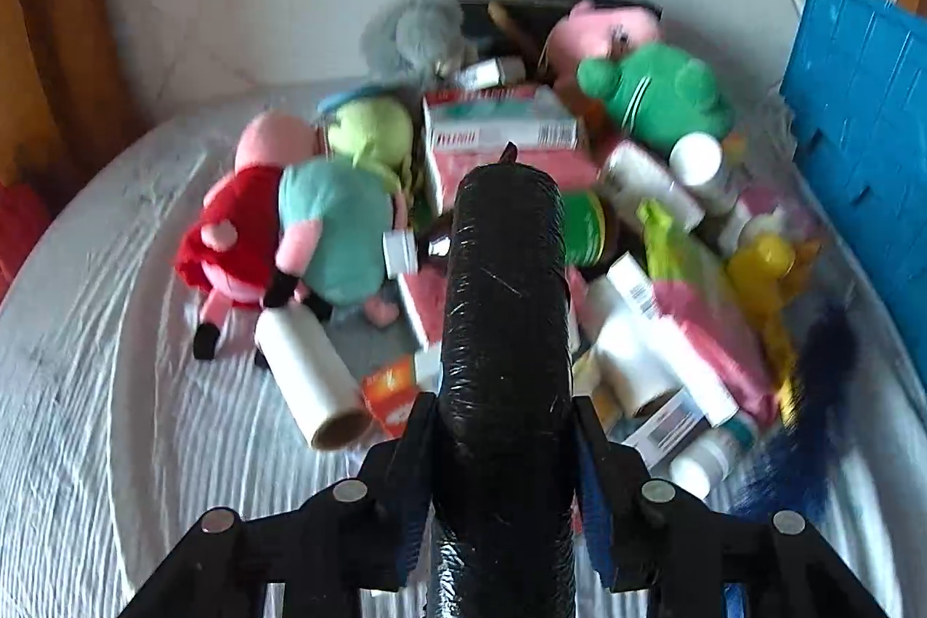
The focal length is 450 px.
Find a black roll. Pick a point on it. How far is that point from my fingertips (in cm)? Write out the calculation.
Where the fingertips would meet: at (498, 407), depth ≈ 13.1 cm
Black roll: at (505, 376), depth ≈ 10.7 cm
Forward = object depth - fingertip depth = 10.7 - 13.1 = -2.4 cm
Right of the fingertips ≈ 0.2 cm
Down from the fingertips ≈ -1.4 cm
Distance = sqrt(forward^2 + right^2 + down^2) = sqrt((-2.4)^2 + 0.2^2 + (-1.4)^2) = 2.8 cm
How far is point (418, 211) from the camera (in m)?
0.310
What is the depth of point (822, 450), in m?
0.243
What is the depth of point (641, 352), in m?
0.257
